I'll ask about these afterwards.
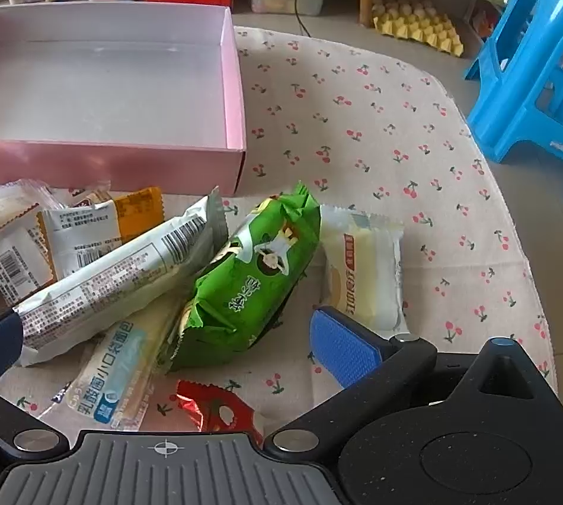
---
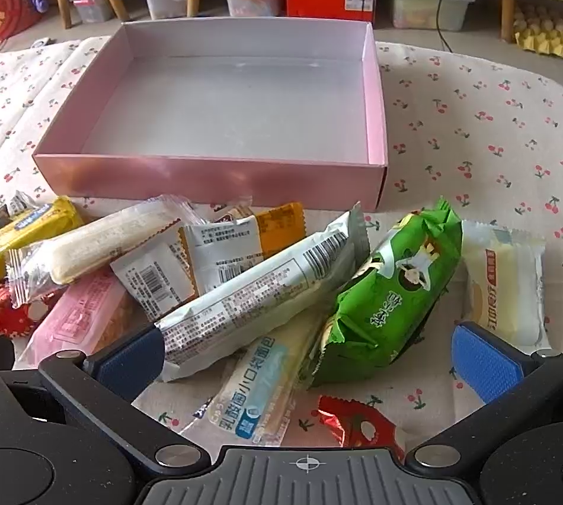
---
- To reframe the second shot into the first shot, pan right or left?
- right
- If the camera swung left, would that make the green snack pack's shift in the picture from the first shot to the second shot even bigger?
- yes
